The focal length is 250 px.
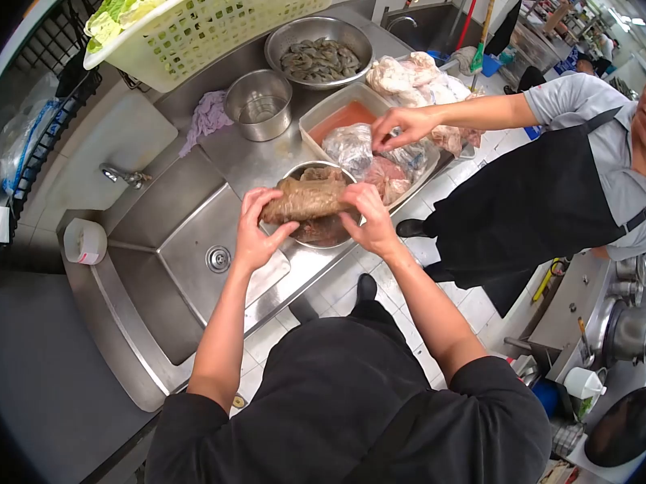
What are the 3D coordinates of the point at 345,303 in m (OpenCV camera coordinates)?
(0.132, 0.365, 1.441)

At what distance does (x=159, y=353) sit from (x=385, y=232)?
75.9 cm

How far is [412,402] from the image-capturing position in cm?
22.6

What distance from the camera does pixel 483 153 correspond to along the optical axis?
166.8cm

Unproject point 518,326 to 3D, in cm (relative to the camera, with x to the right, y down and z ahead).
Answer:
(161.0, 72.9, 149.3)

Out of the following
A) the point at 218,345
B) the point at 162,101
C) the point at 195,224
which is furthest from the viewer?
the point at 195,224

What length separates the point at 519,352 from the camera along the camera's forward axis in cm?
128.2

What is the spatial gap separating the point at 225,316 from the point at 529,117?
2.667 ft

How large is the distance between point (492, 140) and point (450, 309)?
1937 mm

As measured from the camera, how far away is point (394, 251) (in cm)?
44.4

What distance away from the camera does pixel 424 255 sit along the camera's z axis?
1511 millimetres

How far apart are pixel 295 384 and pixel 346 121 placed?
75.2 cm

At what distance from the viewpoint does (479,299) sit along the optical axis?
1478 millimetres

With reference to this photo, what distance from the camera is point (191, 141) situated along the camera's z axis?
67.3 cm

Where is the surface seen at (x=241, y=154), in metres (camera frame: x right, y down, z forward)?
(-0.242, -0.255, 0.675)

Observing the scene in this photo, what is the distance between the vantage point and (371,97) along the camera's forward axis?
2.142 ft

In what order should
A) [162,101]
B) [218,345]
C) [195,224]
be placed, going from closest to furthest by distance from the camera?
1. [218,345]
2. [162,101]
3. [195,224]

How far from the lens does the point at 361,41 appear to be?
23.41 inches

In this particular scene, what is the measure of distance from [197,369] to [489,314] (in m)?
1.829

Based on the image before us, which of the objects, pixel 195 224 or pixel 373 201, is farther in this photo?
pixel 195 224

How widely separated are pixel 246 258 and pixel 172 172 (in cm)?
62.6

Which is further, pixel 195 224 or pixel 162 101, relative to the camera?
pixel 195 224
